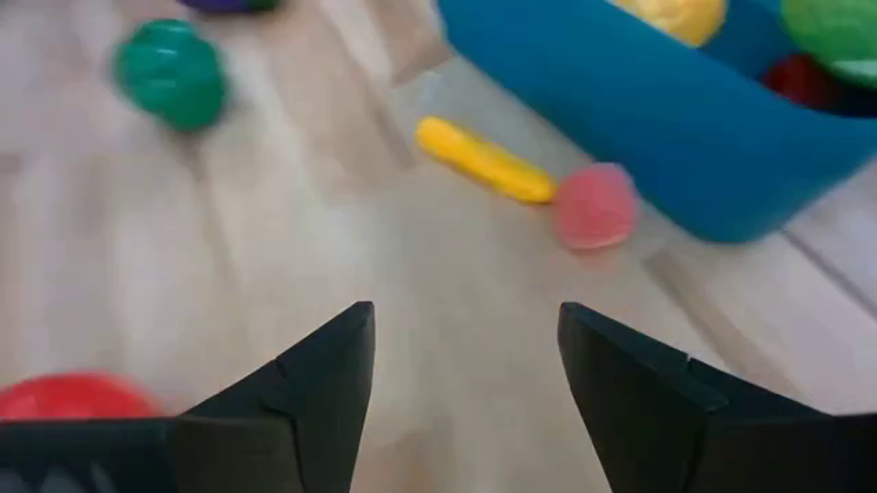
If the gripper must move toward the tomato at (x=69, y=397), should it shift right or left in the camera image?
Left

If the tomato at (x=69, y=397) is the target, is a rightward correction in the camera view the wrong move?
Yes

